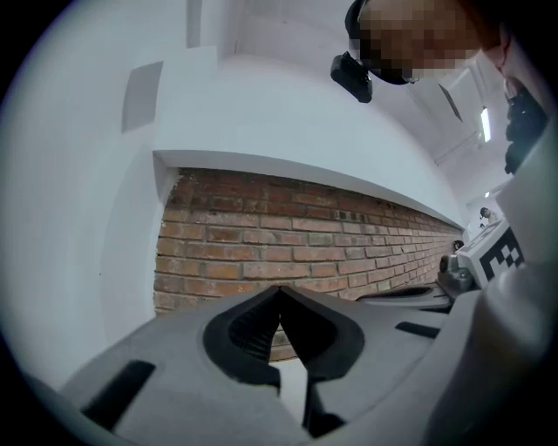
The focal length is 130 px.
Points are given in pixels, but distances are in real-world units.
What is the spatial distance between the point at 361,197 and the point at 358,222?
0.536 feet

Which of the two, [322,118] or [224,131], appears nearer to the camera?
[224,131]

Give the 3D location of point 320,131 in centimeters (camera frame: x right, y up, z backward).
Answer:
(17.3, 37.1, -46.8)

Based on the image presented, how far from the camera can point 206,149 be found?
33.0 centimetres

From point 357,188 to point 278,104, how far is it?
52.3cm

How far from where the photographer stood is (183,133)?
316mm

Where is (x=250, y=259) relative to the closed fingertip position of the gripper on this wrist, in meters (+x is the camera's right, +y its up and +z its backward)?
(-0.098, -0.069, -0.303)

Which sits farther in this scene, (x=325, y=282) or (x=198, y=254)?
(x=325, y=282)

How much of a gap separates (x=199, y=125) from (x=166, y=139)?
11.5 cm

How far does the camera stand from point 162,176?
1.181 ft

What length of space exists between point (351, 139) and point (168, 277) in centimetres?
91.6

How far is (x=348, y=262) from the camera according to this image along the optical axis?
1.638 feet

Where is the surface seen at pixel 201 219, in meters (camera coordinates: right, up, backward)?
(-0.261, 0.005, -0.412)

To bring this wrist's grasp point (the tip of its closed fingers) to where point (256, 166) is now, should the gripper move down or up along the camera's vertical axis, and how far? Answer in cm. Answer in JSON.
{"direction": "up", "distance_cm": 23.9}

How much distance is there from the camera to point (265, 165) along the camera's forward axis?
16.53 inches

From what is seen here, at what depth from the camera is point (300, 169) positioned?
43.8cm

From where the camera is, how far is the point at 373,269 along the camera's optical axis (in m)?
0.52

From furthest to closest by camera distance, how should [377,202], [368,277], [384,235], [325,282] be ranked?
[377,202] → [384,235] → [368,277] → [325,282]

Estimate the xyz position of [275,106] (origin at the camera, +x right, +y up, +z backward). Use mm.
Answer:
(-15, 486, -451)

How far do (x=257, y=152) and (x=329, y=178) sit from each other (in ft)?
0.94

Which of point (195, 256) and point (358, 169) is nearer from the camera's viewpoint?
point (195, 256)

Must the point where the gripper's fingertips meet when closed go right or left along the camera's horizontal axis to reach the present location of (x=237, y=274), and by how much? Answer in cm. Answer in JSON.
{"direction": "left", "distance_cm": 13.6}

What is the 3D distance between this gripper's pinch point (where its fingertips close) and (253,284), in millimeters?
327

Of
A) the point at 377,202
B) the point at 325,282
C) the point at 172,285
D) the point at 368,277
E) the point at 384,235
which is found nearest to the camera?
the point at 172,285

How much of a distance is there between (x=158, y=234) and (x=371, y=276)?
2.877 ft

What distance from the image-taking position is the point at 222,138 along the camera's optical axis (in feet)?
1.14

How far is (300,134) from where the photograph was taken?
0.43m
